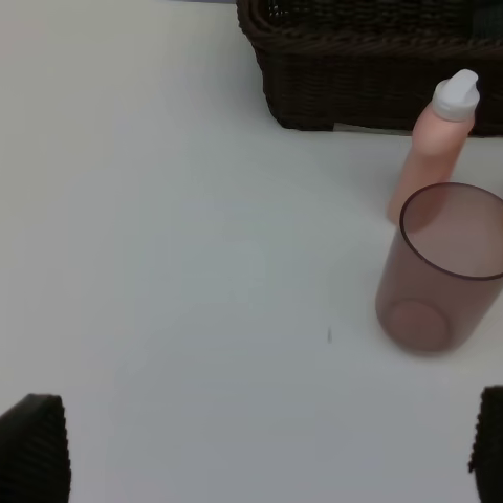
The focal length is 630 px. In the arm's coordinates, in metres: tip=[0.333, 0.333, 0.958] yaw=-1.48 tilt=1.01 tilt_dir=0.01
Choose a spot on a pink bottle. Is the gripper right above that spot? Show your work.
Pink bottle: at (442, 128)
Going straight down, the gripper lands: below the picture
Error right in the picture ~ 0.139 m
Error up in the picture ~ 0.247 m
Picture right, in the arm's axes = (cos(yaw), sin(yaw)) = (cos(-1.48), sin(-1.48)) = (0.091, -0.996)
Picture up, in the arm's axes = (-sin(yaw), cos(yaw)) = (0.996, 0.091)
Move = error right * picture right + error up * picture up = 0.139 * (0.091, -0.996) + 0.247 * (0.996, 0.091) = (0.259, -0.116) m
Goal = tip + move = (0.333, 0.333) + (0.259, -0.116) = (0.592, 0.217) m
Length of the move = sqrt(0.259**2 + (-0.116)**2) = 0.284 m
Lined up (within 0.02 m)? 0.284 >= 0.02, so no
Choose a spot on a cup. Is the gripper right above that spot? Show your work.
Cup: at (459, 246)
Going straight down, the gripper lands: below the picture
Error right in the picture ~ 0.143 m
Error up in the picture ~ 0.173 m
Picture right, in the arm's axes = (cos(yaw), sin(yaw)) = (cos(-1.48), sin(-1.48)) = (0.091, -0.996)
Picture up, in the arm's axes = (-sin(yaw), cos(yaw)) = (0.996, 0.091)
Move = error right * picture right + error up * picture up = 0.143 * (0.091, -0.996) + 0.173 * (0.996, 0.091) = (0.185, -0.127) m
Goal = tip + move = (0.333, 0.333) + (0.185, -0.127) = (0.518, 0.206) m
Length of the move = sqrt(0.185**2 + (-0.127)**2) = 0.224 m
Lined up (within 0.02 m)? 0.224 >= 0.02, so no
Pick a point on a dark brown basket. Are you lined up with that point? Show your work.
Dark brown basket: at (364, 63)
Going straight down, the gripper lands: below the picture
Error right in the picture ~ 0.101 m
Error up in the picture ~ 0.325 m
Picture right, in the arm's axes = (cos(yaw), sin(yaw)) = (cos(-1.48), sin(-1.48)) = (0.091, -0.996)
Picture up, in the arm's axes = (-sin(yaw), cos(yaw)) = (0.996, 0.091)
Move = error right * picture right + error up * picture up = 0.101 * (0.091, -0.996) + 0.325 * (0.996, 0.091) = (0.333, -0.071) m
Goal = tip + move = (0.333, 0.333) + (0.333, -0.071) = (0.666, 0.262) m
Length of the move = sqrt(0.333**2 + (-0.071)**2) = 0.340 m
Lined up (within 0.02 m)? 0.340 >= 0.02, so no
